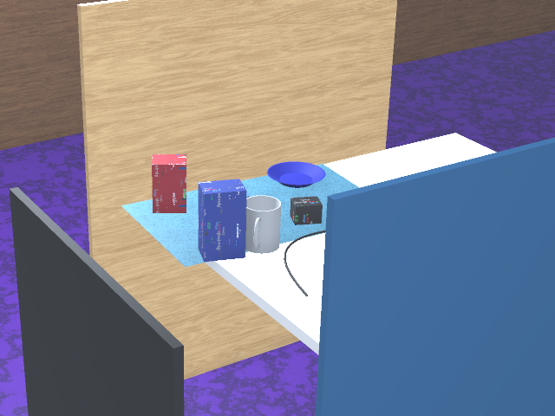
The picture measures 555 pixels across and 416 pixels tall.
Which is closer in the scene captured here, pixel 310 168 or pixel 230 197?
pixel 230 197

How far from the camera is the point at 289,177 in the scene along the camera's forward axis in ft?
9.170

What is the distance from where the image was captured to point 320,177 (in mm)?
2771

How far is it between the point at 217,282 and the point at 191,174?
391 millimetres

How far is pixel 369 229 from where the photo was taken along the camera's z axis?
199.4 centimetres

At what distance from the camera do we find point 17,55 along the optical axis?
4850 mm

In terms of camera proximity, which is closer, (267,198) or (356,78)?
(267,198)

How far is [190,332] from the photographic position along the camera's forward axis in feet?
10.764

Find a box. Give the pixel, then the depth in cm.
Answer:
[221, 219], 233.3 cm

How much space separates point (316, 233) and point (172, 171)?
14.68 inches

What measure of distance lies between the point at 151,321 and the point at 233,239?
1.607ft

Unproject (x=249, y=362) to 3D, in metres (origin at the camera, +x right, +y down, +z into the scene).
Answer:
(-0.091, 0.498, 3.437)

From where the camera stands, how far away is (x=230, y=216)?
2.335 meters

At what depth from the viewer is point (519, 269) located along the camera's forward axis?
2.298 metres

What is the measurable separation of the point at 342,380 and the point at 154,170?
0.735 m

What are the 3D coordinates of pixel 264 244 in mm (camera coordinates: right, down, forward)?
(-28, 83, 2402)

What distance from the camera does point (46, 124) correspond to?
506.8 cm

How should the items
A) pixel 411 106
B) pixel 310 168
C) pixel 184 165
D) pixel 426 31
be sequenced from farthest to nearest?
pixel 426 31 > pixel 411 106 > pixel 310 168 > pixel 184 165
